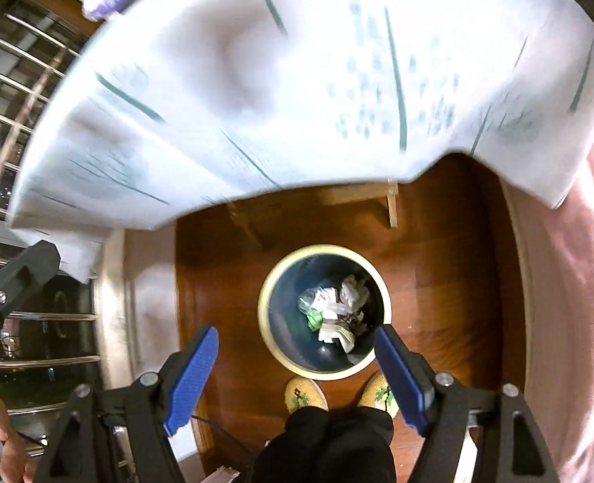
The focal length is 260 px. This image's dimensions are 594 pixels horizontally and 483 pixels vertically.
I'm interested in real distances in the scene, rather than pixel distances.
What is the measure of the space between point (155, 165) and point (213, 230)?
685 millimetres

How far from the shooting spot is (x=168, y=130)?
0.133m

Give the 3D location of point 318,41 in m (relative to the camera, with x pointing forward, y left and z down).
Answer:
(0.088, -0.010, -0.090)

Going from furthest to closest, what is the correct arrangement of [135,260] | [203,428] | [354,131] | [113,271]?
[203,428], [135,260], [113,271], [354,131]

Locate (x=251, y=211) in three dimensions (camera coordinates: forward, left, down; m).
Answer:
(0.620, 0.112, -0.076)

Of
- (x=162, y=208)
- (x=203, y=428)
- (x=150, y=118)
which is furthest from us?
(x=203, y=428)

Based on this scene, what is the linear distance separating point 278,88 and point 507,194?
16.93 inches

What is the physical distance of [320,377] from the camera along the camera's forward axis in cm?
39.7

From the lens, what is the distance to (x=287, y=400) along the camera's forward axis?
59.9 centimetres

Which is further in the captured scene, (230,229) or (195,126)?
(230,229)

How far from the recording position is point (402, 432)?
0.518 meters

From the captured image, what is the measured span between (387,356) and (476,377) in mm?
681

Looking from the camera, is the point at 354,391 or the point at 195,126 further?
the point at 354,391

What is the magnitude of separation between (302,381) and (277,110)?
67.3cm

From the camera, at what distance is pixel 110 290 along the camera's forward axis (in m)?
0.526

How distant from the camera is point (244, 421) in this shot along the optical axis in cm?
67.3

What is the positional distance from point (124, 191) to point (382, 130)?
21.9 cm

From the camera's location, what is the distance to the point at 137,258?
612 mm

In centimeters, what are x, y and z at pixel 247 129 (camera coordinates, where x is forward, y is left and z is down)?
(14.6, 3.0, -7.1)

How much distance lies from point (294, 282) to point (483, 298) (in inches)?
19.90

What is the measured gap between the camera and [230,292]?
30.12 inches

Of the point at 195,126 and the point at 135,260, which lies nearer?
the point at 195,126

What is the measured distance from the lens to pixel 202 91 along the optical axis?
0.109 metres
